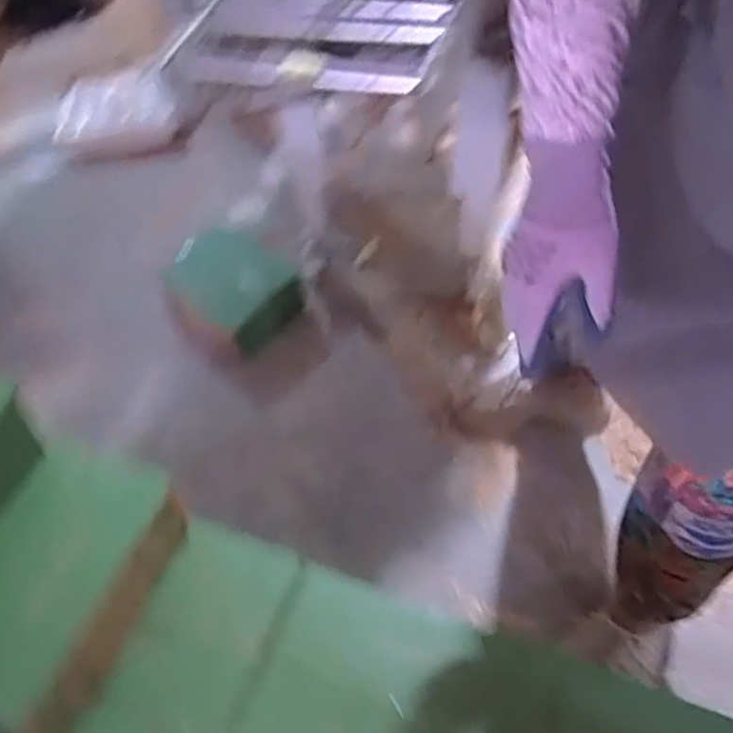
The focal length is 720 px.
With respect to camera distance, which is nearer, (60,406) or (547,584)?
(547,584)

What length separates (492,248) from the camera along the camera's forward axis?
137.5cm

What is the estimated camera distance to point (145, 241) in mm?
1736

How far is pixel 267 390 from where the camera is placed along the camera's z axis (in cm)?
134.5

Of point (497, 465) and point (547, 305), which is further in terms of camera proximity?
point (497, 465)

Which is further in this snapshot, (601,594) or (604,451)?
(604,451)

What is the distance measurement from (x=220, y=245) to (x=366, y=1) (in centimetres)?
67.3

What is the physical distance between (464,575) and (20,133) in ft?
5.987

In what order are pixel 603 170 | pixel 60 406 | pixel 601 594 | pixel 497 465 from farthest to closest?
1. pixel 60 406
2. pixel 497 465
3. pixel 601 594
4. pixel 603 170

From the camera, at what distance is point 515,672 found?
61.2cm

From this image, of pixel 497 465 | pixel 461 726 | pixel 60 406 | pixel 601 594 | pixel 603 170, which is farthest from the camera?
pixel 60 406

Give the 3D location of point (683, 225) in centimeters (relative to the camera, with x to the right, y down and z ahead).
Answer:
(24.7, -10.9, 58.7)

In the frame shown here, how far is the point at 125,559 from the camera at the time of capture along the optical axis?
0.651 meters

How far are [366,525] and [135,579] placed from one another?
0.583m

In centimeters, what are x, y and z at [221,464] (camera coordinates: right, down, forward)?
(-25.7, 17.3, 123.9)

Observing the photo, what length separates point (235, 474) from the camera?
1.233m

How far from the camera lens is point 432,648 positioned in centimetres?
63.7

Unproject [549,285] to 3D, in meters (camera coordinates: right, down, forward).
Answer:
(0.130, -0.057, 0.530)

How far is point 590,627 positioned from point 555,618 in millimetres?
79

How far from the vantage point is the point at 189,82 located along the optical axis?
0.880 m

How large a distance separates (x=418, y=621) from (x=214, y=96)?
2.320 ft

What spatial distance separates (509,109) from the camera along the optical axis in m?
1.147

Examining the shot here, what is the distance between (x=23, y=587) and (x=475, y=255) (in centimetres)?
101.6
